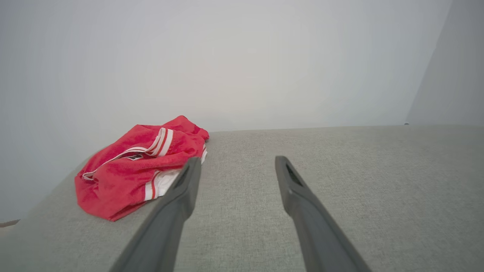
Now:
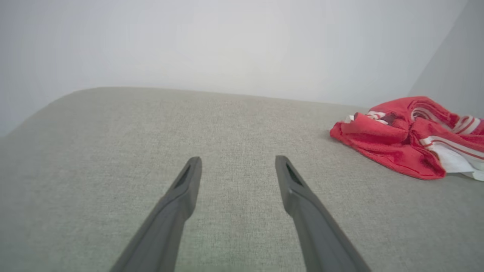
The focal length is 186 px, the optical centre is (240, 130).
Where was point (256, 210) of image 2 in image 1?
[256, 233]
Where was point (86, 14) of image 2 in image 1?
[114, 83]
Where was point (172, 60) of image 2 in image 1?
[185, 108]
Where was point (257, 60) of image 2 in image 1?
[257, 98]
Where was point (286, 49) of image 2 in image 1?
[282, 84]
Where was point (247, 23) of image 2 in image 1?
[243, 69]
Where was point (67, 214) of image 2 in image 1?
[105, 246]
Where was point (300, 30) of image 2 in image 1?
[290, 67]
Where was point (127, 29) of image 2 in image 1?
[147, 89]
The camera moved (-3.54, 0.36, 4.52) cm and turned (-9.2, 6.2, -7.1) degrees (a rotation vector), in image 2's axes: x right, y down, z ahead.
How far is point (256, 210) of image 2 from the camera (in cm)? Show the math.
In image 1: (256, 233)
Lens distortion: small
With the camera's turn undone = (256, 233) rotated by (9.2, -6.2, 7.1) degrees = (225, 197)
Shift in x = 225 - 256 = -31 px
Pixels from centre = 225 - 240 = -15 px
Depth = (focal length * move right - pixels from centre * move ahead) / shift = (186 * (-3.54) - (-15) * 4.52) / (-31) = (-658.44 - (-67.8)) / (-31) = -590.64 / (-31) = 19.1 cm
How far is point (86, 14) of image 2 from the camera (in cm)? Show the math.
In image 1: (114, 83)
Lens distortion: too large to triangulate
Depth ≈ 38.9 cm
